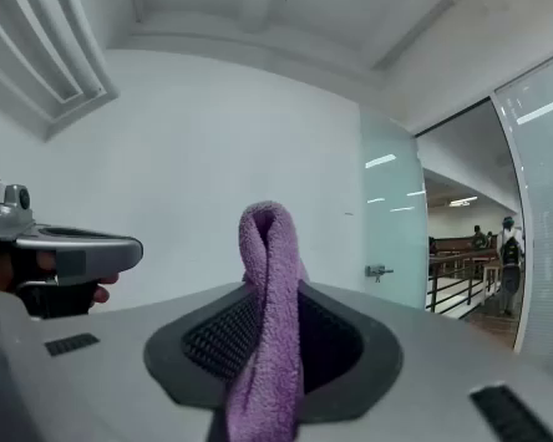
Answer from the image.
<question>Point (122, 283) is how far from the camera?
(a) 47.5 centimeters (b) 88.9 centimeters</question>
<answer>b</answer>
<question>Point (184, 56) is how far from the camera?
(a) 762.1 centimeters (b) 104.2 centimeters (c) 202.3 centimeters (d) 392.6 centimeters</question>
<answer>b</answer>
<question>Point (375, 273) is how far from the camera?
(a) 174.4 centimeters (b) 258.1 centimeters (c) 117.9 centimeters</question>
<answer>c</answer>
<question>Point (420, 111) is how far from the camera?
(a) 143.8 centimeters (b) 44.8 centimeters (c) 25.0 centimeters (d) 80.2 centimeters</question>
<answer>a</answer>
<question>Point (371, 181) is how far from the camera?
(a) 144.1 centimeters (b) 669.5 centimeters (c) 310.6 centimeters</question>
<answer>a</answer>
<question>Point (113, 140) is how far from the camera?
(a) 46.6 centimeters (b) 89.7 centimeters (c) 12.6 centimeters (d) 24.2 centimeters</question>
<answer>b</answer>
